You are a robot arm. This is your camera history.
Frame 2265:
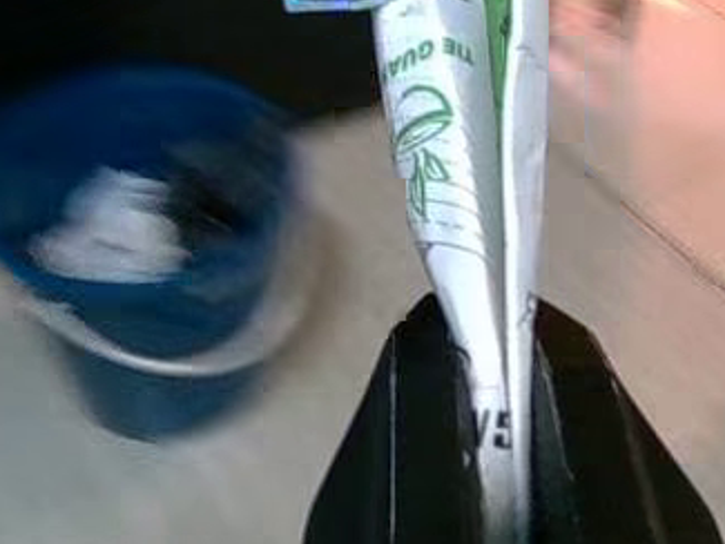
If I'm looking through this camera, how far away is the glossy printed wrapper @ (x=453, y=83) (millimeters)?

Approx. 98mm.

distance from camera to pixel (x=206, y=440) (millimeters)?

Approx. 970mm.

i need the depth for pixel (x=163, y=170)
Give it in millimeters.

Approx. 983mm.

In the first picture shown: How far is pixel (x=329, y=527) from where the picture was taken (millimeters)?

Approx. 73mm.

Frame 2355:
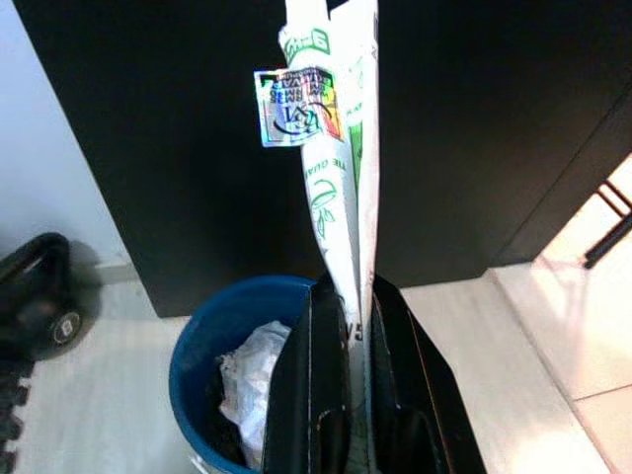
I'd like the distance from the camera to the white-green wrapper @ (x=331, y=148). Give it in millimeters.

Approx. 102mm.

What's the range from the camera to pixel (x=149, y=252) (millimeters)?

Approx. 666mm.

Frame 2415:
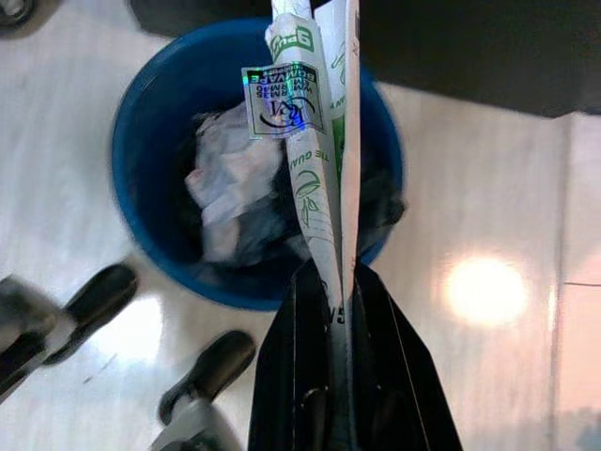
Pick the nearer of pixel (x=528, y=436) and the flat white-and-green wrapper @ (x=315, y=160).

The flat white-and-green wrapper @ (x=315, y=160).

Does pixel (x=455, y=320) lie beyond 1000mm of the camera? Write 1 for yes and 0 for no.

0

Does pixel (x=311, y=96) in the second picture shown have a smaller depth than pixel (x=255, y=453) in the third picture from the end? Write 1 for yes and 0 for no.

1

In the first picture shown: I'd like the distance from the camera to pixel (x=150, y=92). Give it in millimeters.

Approx. 921mm.

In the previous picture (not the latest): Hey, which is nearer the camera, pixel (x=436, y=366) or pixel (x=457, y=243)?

Pixel (x=436, y=366).

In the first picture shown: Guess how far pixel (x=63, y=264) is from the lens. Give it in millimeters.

Approx. 922mm.

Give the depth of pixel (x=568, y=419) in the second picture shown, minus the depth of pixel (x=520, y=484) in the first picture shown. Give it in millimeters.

761mm.

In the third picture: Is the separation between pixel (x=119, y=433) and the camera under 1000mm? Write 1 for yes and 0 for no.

1

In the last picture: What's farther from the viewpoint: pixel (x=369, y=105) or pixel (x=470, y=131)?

Pixel (x=470, y=131).

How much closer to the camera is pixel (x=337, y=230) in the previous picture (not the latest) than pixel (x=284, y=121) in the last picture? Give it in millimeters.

24mm.

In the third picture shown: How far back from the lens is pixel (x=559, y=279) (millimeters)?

Approx. 729mm.

